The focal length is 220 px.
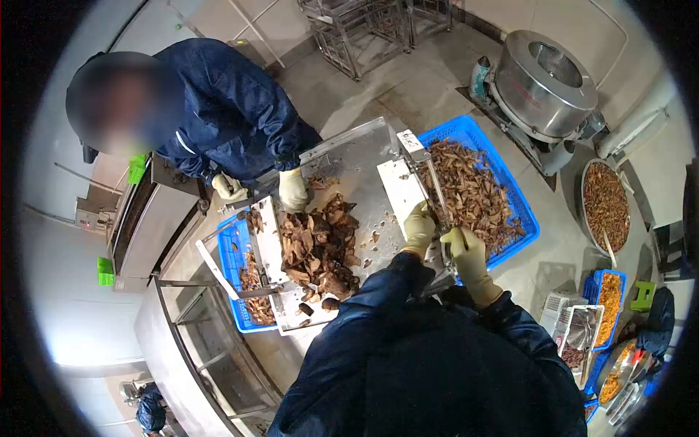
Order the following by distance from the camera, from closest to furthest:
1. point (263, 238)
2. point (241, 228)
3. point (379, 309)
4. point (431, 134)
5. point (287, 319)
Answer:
point (379, 309) → point (287, 319) → point (263, 238) → point (431, 134) → point (241, 228)

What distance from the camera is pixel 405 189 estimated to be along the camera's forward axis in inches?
26.04

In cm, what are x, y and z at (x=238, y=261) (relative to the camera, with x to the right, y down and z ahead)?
(-69.8, 25.9, 110.9)

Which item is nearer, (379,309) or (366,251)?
(379,309)

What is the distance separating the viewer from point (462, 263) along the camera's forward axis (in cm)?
39.0

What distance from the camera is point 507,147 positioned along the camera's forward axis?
1316 millimetres

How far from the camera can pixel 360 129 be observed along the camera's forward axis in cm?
76.0

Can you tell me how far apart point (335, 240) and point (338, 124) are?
1.46 metres

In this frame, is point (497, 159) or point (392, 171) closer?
point (392, 171)

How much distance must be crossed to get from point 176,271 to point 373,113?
114.80 inches

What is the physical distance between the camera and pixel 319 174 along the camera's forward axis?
77.3 cm

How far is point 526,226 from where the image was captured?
74.7 cm

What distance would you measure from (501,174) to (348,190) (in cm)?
64.5

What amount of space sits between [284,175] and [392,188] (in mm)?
328

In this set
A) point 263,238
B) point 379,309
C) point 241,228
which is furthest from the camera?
point 241,228

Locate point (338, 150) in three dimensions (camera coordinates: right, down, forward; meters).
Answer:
(-0.083, -0.235, 0.773)

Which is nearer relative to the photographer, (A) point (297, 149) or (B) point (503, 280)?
(A) point (297, 149)

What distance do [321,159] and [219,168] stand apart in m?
0.40

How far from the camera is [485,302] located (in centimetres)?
35.4

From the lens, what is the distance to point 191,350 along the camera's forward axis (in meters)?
1.94

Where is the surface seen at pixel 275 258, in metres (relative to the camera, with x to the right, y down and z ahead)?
(-0.304, 0.151, 0.740)

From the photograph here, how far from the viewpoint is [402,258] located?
476 millimetres

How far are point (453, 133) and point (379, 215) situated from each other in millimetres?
577
